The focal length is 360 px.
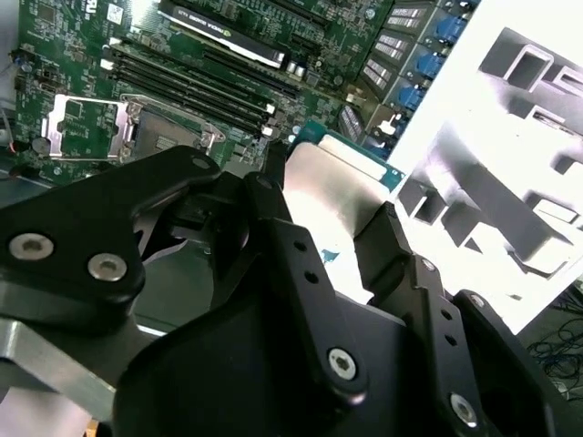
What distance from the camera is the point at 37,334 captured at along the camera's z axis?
0.061 meters

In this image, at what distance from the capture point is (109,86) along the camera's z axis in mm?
326

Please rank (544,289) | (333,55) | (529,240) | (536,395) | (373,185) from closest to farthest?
(536,395) → (373,185) → (529,240) → (333,55) → (544,289)

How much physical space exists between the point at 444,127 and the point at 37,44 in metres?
0.380

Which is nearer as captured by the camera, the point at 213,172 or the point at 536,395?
the point at 536,395

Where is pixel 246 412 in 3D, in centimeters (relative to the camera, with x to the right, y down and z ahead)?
(-0.7, 3.2, 5.8)

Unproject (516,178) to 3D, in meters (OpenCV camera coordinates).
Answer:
(0.243, -0.041, 0.383)

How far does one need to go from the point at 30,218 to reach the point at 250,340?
48 millimetres

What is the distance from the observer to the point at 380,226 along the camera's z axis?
143 millimetres

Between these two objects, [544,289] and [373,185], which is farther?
[544,289]

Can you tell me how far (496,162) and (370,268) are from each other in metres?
0.311

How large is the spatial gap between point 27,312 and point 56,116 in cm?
29.1

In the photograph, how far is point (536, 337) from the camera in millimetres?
1706

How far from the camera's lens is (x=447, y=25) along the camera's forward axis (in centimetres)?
19.4

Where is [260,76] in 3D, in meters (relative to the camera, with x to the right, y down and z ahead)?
(-0.026, -0.124, 0.317)

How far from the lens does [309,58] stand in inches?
12.28

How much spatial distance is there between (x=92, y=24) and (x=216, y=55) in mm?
107

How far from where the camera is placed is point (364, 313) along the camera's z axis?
89 millimetres

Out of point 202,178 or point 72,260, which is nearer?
point 72,260

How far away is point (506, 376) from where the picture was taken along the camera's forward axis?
92 millimetres

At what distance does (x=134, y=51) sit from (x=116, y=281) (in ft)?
1.006

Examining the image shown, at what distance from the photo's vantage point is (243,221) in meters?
0.107

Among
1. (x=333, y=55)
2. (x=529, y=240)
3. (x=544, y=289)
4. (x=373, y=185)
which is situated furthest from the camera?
(x=544, y=289)
